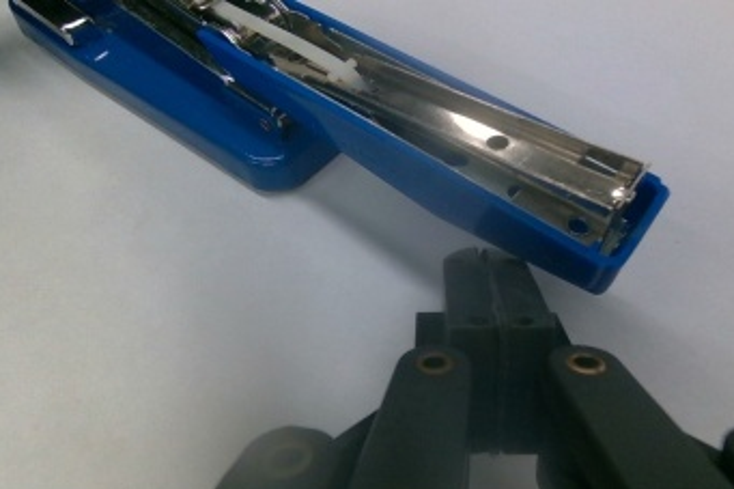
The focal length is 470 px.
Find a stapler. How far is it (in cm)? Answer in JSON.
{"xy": [276, 89], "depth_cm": 11.1}
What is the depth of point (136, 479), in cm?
9.2
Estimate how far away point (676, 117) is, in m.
0.149
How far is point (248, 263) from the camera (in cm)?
11.8
